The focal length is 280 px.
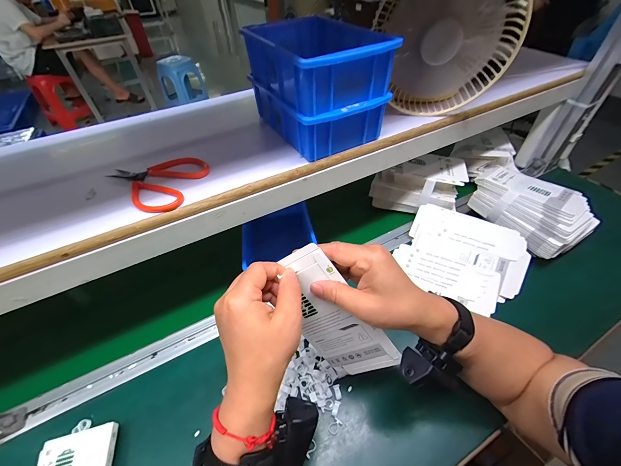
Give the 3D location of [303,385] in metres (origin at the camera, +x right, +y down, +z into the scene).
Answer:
(-0.010, 0.211, 0.383)

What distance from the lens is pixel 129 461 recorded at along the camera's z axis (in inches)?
13.47

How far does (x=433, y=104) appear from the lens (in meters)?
0.470

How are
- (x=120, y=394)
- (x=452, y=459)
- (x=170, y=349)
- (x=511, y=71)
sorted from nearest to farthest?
(x=452, y=459), (x=120, y=394), (x=170, y=349), (x=511, y=71)

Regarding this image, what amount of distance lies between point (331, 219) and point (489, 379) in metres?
0.448

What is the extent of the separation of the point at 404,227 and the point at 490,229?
0.154 meters

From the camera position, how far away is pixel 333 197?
66.1 cm

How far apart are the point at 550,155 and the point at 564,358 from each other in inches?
23.74

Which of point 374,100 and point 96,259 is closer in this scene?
point 374,100

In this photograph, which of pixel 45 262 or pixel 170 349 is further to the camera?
pixel 170 349

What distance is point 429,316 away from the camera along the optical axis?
253 millimetres

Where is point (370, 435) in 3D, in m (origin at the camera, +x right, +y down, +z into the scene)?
(0.076, 0.258, 0.351)

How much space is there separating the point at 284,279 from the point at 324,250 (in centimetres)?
4.8

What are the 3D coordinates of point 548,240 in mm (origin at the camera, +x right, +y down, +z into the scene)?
(414, 13, 482)

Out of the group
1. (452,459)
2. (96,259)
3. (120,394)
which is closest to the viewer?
(452,459)

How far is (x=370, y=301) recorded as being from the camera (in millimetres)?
250

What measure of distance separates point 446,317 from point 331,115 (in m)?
0.253

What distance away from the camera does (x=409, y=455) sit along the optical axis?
342mm

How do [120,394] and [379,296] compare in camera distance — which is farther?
[120,394]

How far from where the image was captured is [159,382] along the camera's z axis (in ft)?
1.304

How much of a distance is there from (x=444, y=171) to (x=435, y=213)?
93 millimetres

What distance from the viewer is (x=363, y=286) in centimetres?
26.4

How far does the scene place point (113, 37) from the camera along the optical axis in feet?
6.686
